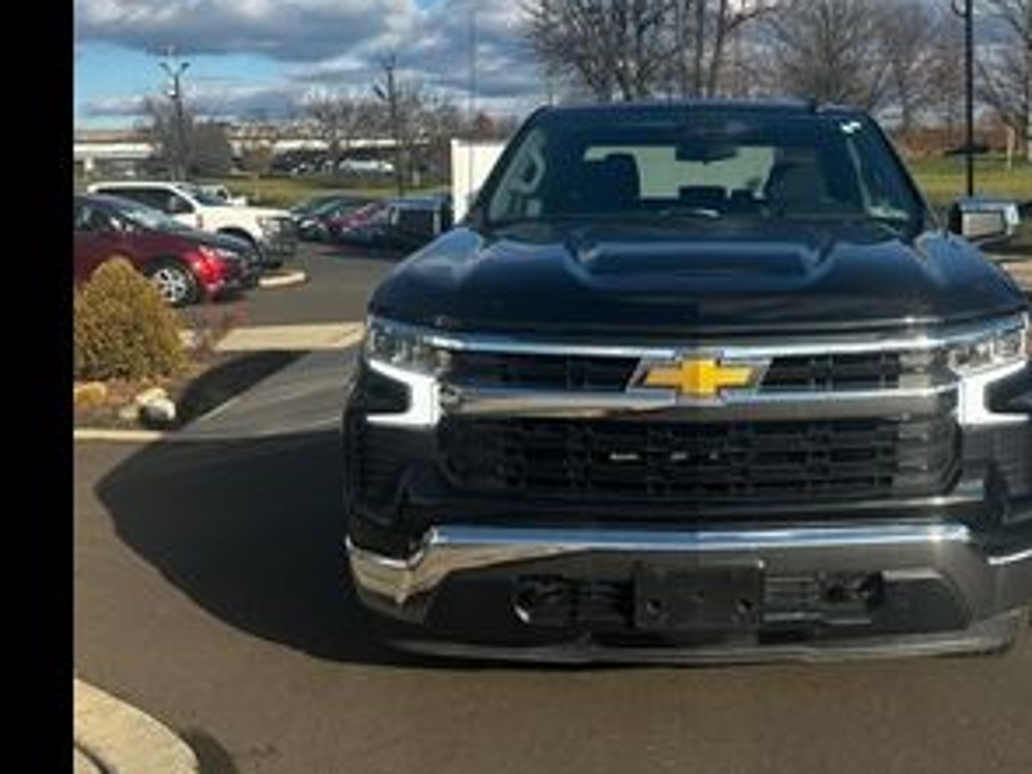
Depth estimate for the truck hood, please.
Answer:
4.78 m
